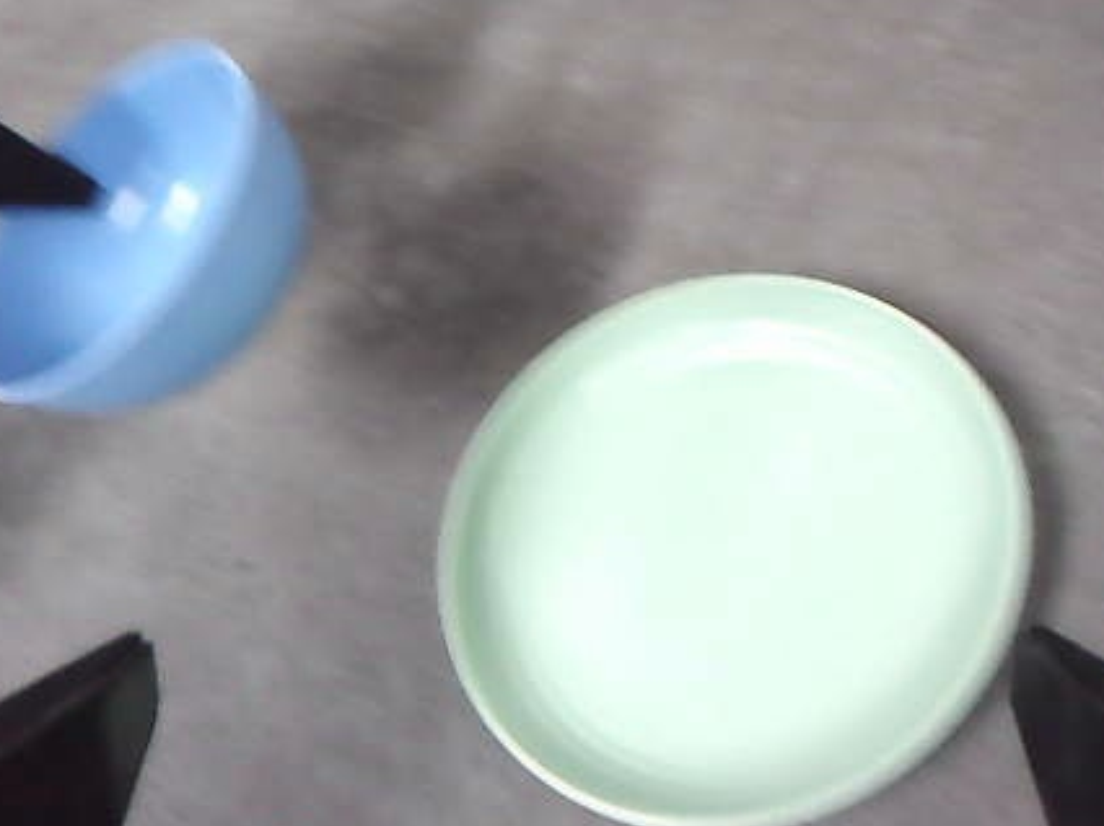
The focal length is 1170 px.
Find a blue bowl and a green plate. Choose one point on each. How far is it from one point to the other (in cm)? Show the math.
Blue bowl: pixel (138, 239), depth ~ 45.0 cm
Green plate: pixel (742, 542), depth ~ 41.1 cm
Offset in the image plane ~ 25.3 cm
Depth offset = 45.0 - 41.1 = 3.9 cm
Total distance = sqrt(offset in the image plane**2 + depth offset**2) = sqrt(25.3**2 + 3.9**2) = 25.6 cm
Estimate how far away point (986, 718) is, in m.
0.362
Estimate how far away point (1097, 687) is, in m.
0.105
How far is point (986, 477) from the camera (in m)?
0.378
